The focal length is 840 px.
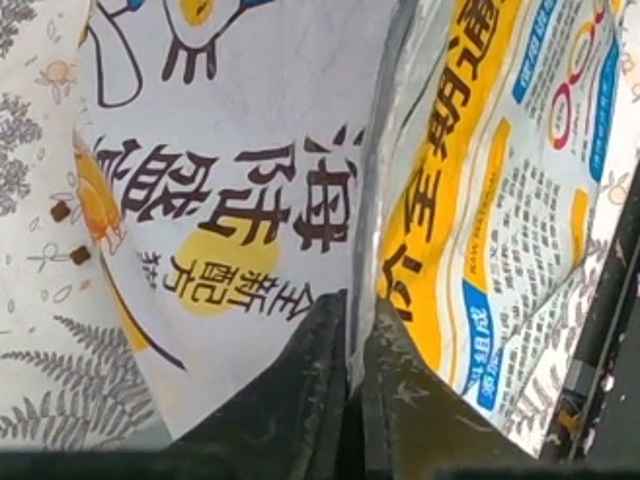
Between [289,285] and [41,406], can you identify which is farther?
[41,406]

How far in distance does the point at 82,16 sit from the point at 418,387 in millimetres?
355

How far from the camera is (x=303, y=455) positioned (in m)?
0.081

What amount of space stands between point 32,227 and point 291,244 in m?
0.255

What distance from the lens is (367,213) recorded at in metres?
0.143

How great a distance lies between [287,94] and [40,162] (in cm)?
24.7

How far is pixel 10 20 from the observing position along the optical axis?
40.9 cm

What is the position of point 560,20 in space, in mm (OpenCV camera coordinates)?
(59, -54, 201)

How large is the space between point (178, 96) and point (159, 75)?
0.014 m

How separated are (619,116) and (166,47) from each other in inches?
9.41

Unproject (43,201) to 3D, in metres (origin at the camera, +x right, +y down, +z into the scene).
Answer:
(-0.126, -0.018, 0.391)

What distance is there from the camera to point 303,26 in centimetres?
17.9

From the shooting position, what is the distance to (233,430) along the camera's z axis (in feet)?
0.287

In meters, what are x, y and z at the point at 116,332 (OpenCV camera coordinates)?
(-0.089, 0.041, 0.378)

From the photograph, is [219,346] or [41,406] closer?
[219,346]

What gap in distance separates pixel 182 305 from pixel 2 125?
25.7 centimetres

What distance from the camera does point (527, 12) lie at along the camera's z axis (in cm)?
18.3

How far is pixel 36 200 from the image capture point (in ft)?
1.285

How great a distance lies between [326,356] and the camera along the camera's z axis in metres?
0.112

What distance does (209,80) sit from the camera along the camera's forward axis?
0.675 ft
